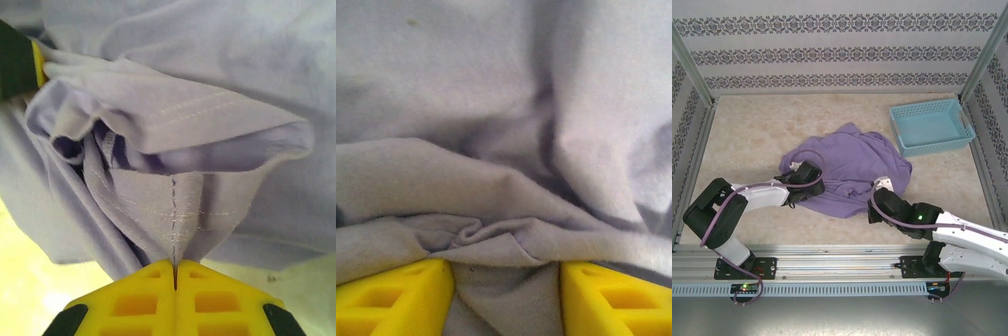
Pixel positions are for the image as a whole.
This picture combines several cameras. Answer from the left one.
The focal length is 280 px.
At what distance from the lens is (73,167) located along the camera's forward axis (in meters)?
0.18

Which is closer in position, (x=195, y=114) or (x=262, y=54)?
(x=195, y=114)

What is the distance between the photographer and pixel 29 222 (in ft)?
0.70

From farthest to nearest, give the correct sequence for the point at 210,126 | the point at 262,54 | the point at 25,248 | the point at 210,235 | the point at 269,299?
the point at 25,248
the point at 262,54
the point at 210,126
the point at 210,235
the point at 269,299

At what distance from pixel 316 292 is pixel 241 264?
4.9 cm

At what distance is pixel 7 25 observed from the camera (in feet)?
0.61

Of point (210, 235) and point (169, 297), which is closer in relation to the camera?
point (169, 297)

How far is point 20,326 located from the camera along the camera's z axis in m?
0.20

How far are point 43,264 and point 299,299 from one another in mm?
185

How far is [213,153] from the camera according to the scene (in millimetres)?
173

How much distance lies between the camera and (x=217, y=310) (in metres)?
0.07

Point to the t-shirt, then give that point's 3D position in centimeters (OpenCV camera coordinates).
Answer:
(179, 210), at (0.4, 1.6, 10.5)

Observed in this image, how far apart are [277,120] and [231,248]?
89 mm

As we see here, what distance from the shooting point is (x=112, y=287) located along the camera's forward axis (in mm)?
72

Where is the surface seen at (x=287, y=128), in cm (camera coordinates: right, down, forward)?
(7.3, -2.4, 16.7)

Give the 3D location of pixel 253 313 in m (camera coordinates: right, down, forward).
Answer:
(0.019, 0.032, 0.060)

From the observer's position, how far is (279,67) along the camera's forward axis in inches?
7.44

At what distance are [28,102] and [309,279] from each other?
235 millimetres
